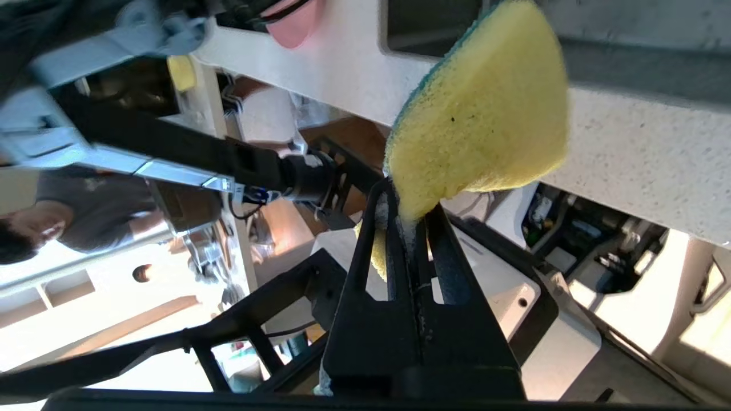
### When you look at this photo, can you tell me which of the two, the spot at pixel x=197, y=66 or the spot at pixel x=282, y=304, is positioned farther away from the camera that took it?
spot at pixel x=197, y=66

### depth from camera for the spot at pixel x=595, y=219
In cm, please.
98.4

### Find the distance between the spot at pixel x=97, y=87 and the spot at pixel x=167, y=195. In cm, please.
39.3

